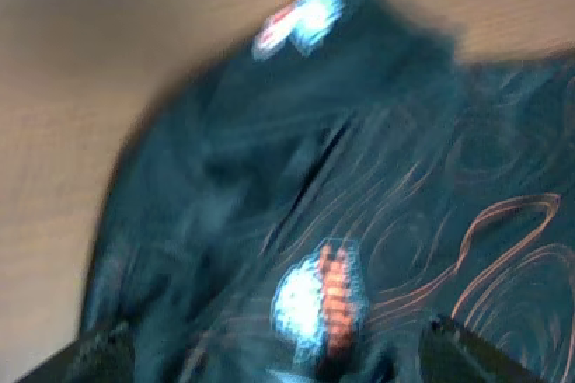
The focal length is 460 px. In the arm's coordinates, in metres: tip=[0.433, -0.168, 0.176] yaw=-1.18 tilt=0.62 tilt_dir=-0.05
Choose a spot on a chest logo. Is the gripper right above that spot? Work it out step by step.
Chest logo: pixel (316, 298)
Where the gripper would land: (185, 263)
Gap right in the image ≈ 0.083 m
Gap up in the image ≈ -0.024 m
Image right, in the arm's axes = (cos(yaw), sin(yaw)) = (cos(-1.18), sin(-1.18)) = (0.381, -0.925)
Image up, in the arm's axes = (-sin(yaw), cos(yaw)) = (0.925, 0.381)
Move = gap right × image right + gap up × image up = 0.083 × (0.381, -0.925) + (-0.024) × (0.925, 0.381) = (0.009, -0.086) m
New position = tip + move = (0.433, -0.168) + (0.009, -0.086) = (0.442, -0.254) m
Length of the move = √(0.009² + (-0.086)²) = 0.086 m
Lined up (within 0.02 m)? 0.086 ≥ 0.02, so no
